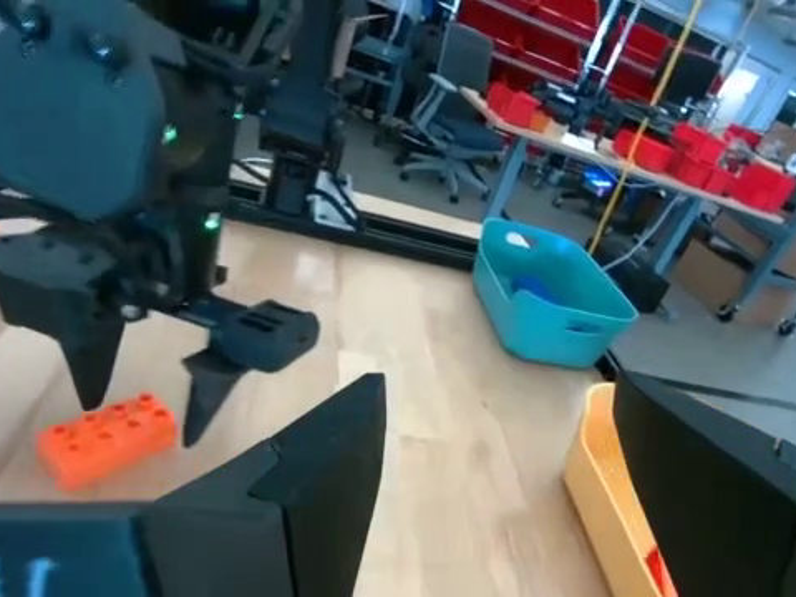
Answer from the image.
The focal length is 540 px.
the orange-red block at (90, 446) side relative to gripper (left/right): Left
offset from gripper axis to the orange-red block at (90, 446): Left: 20.7 cm; down: 12.2 cm
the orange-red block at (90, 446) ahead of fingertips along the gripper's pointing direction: 14.8 cm
